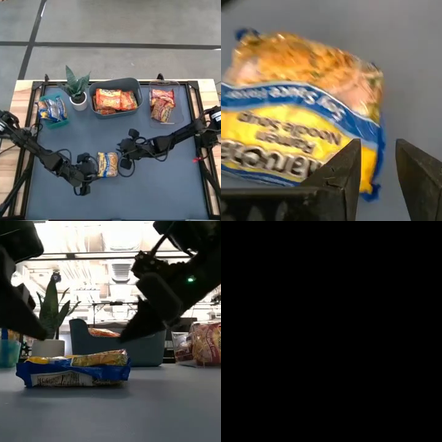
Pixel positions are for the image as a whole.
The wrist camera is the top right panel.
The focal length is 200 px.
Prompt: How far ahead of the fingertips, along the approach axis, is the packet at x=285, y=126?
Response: 18 mm

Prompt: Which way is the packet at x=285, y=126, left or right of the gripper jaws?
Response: left

